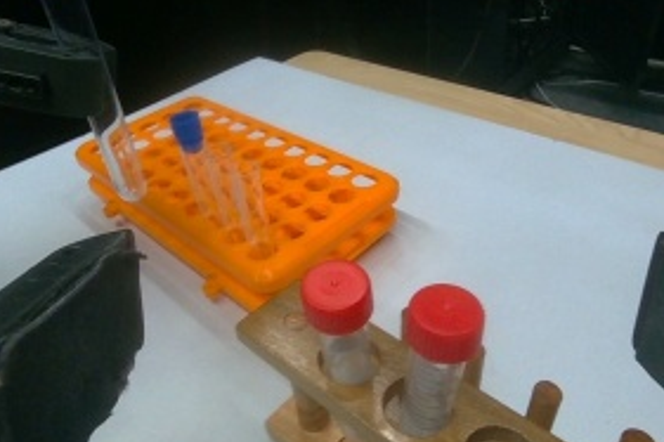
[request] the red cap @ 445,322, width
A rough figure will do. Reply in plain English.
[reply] The real width of the red cap @ 445,322 is roughly 2 centimetres.
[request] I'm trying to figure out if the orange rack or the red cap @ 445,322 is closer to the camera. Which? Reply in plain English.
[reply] Weighing the orange rack against the red cap @ 445,322 for camera distance, the nearer is the red cap.
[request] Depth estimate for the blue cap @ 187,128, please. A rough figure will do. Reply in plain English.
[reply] From the viewpoint of this photo, the blue cap @ 187,128 is 27 centimetres away.
